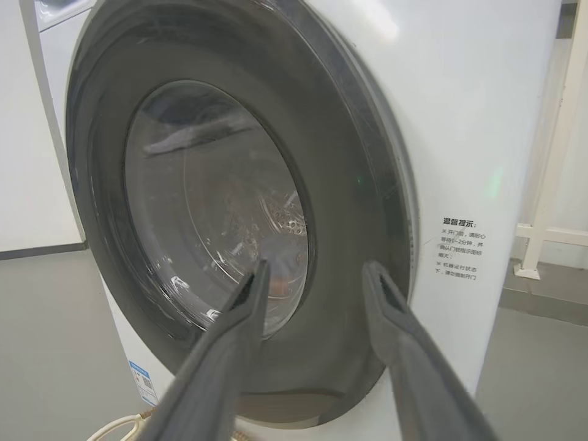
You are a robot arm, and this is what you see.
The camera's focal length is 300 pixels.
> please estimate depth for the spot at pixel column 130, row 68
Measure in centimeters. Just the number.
28.8
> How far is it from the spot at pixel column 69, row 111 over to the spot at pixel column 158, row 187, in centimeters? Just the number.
12.6
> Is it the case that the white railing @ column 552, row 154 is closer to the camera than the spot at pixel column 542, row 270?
Yes.
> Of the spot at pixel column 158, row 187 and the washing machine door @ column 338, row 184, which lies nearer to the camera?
washing machine door @ column 338, row 184
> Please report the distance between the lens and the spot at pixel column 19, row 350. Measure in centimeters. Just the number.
79.8
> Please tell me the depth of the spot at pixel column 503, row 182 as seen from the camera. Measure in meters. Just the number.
0.179
